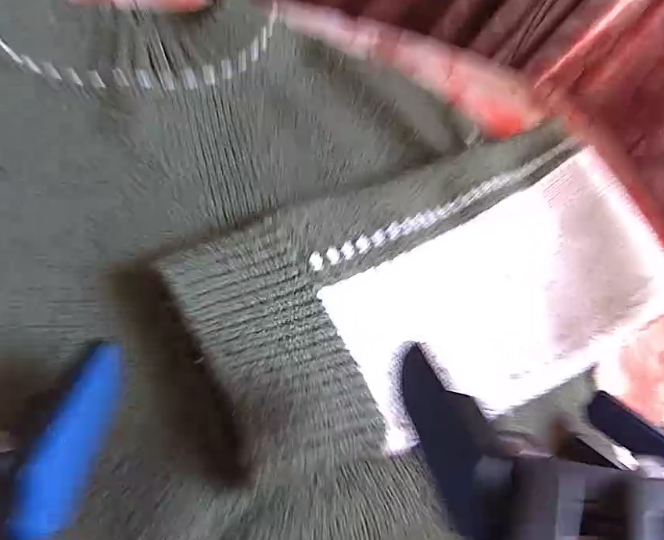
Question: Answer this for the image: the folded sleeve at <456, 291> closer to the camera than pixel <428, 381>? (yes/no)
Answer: no

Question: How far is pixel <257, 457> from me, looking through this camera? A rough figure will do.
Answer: 0.13 m

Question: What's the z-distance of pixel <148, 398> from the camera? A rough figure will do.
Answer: 0.13 m

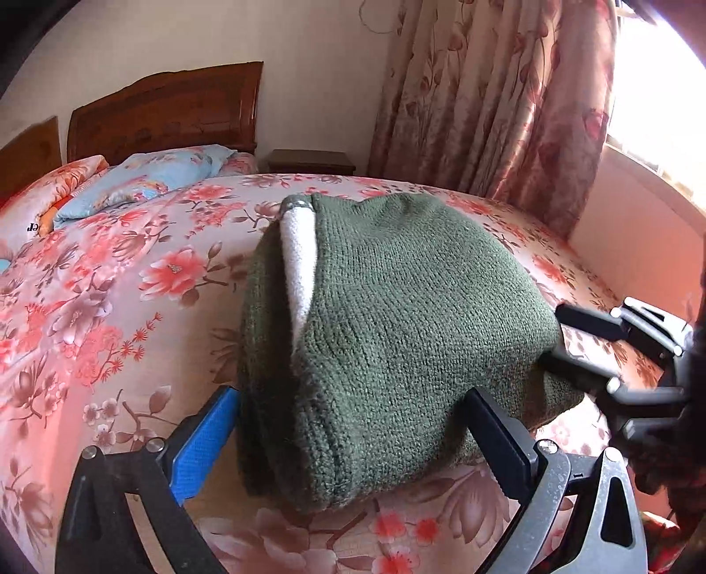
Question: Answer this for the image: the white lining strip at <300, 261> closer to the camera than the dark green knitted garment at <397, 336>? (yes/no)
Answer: no

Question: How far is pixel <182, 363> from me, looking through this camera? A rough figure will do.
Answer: 0.16 m

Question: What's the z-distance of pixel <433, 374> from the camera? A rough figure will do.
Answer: 0.11 m

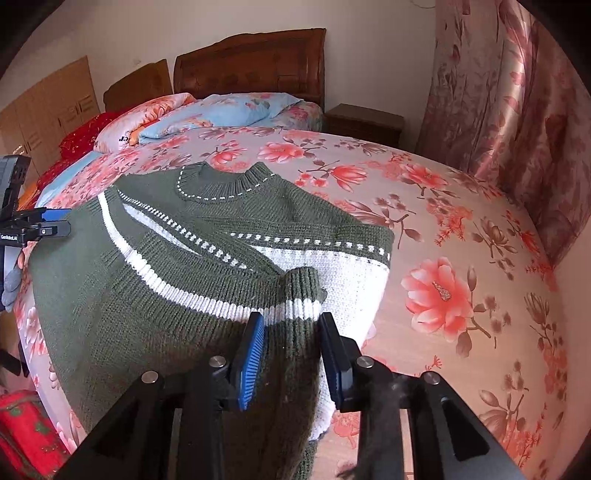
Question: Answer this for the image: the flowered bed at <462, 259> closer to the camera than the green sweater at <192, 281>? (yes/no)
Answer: no

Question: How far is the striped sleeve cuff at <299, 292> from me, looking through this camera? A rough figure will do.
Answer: 0.13 m

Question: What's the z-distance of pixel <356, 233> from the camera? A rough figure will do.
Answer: 0.18 m

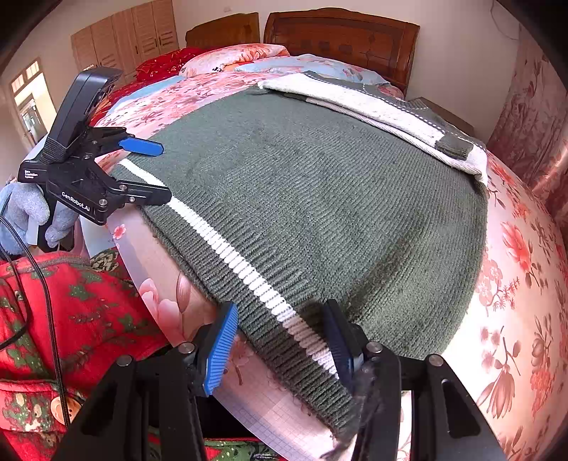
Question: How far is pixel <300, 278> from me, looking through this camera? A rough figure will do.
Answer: 0.14 m

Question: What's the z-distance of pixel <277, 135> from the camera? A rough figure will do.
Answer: 0.23 m

